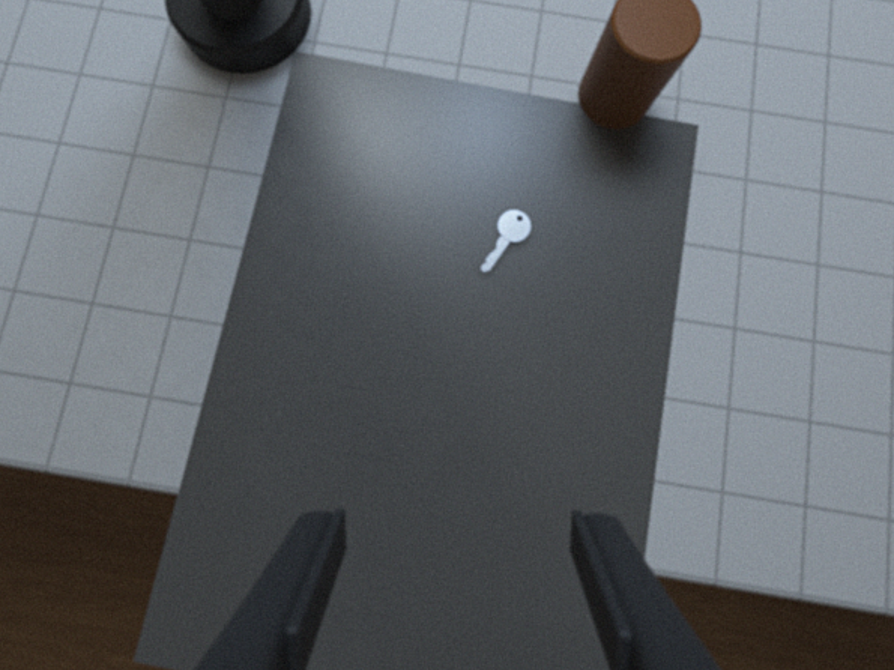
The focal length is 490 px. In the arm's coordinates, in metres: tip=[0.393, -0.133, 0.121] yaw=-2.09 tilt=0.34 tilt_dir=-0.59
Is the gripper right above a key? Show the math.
Key: pixel (508, 235)
Going straight down, the gripper lands at: (448, 427)
Offset right in the picture ≈ 0.037 m
Offset up in the picture ≈ 0.119 m
Picture right, in the arm's axes = (cos(yaw), sin(yaw)) = (cos(-2.09), sin(-2.09)) = (-0.496, -0.868)
Picture up, in the arm's axes = (-sin(yaw), cos(yaw)) = (0.868, -0.496)
Move = offset right · picture right + offset up · picture up = 0.037 · (-0.496, -0.868) + 0.119 · (0.868, -0.496) = (0.085, -0.091) m
Goal = tip + move = (0.393, -0.133) + (0.085, -0.091) = (0.478, -0.224) m
Distance to move = √(0.085² + (-0.091)²) = 0.125 m
Lined up (within 0.02 m)? 0.125 ≥ 0.02, so no
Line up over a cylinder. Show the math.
Cylinder: pixel (639, 53)
Going straight down, the gripper lands at: (448, 427)
Offset right in the picture ≈ 0.098 m
Offset up in the picture ≈ 0.198 m
Picture right, in the arm's axes = (cos(yaw), sin(yaw)) = (cos(-2.09), sin(-2.09)) = (-0.496, -0.868)
Picture up, in the arm's axes = (-sin(yaw), cos(yaw)) = (0.868, -0.496)
Move = offset right · picture right + offset up · picture up = 0.098 · (-0.496, -0.868) + 0.198 · (0.868, -0.496) = (0.123, -0.183) m
Goal = tip + move = (0.393, -0.133) + (0.123, -0.183) = (0.516, -0.316) m
Distance to move = √(0.123² + (-0.183)²) = 0.220 m
Lined up to begin with (within 0.02 m)? 0.220 ≥ 0.02, so no
